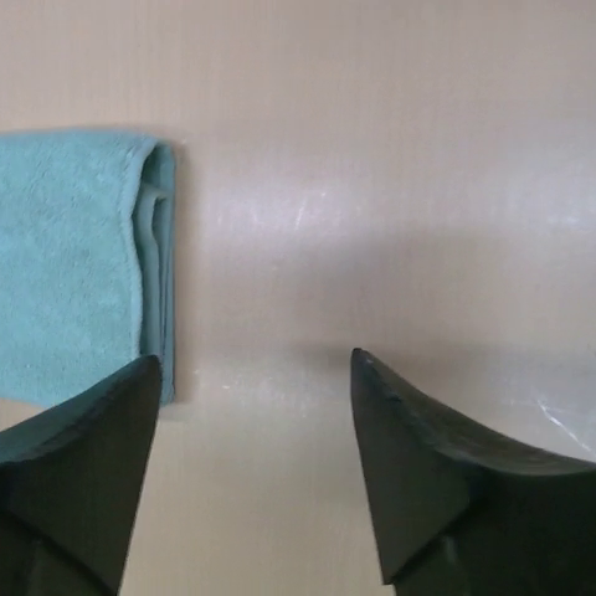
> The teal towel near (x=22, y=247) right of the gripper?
no
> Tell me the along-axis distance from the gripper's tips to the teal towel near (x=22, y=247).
99 millimetres
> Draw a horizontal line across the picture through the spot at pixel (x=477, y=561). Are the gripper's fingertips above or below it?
above
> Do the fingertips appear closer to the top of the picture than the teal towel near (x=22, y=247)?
no
